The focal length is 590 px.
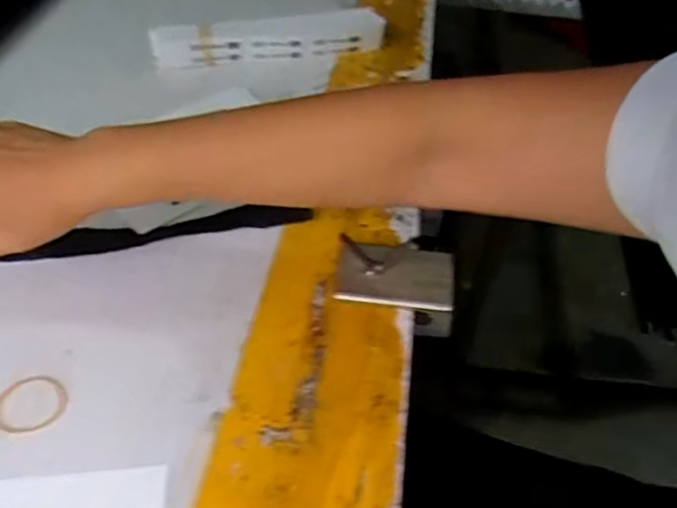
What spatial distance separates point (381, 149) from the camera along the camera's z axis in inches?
13.27

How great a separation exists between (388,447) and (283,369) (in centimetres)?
8.5

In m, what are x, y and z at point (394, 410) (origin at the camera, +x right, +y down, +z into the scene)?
(0.035, 0.097, 0.364)

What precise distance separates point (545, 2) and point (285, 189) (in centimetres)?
92.0

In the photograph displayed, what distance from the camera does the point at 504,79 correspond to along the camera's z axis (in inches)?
12.55

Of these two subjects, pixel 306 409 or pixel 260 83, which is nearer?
pixel 306 409

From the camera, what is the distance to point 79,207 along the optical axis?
0.372 m

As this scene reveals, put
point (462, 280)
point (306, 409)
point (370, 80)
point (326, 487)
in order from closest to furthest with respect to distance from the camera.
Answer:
point (326, 487)
point (306, 409)
point (370, 80)
point (462, 280)

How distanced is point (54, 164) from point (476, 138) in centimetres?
25.0

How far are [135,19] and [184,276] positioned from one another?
33.0 centimetres

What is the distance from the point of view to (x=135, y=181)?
36.2 cm

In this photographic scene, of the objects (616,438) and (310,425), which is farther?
(616,438)

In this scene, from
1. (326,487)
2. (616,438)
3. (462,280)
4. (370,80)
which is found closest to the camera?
(326,487)

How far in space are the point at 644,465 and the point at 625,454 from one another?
39 mm

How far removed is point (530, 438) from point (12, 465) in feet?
3.152

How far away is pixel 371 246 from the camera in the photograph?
45.3 cm

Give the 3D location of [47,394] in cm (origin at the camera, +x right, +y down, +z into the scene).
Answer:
(-17.8, 8.6, 37.0)

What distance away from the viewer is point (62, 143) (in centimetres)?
37.3

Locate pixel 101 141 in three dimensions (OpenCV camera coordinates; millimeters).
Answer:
(-145, -69, 369)

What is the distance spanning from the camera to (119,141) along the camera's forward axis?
0.367 m

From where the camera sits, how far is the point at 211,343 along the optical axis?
1.295ft

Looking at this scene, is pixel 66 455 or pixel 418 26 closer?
pixel 66 455

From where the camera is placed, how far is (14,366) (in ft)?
1.254
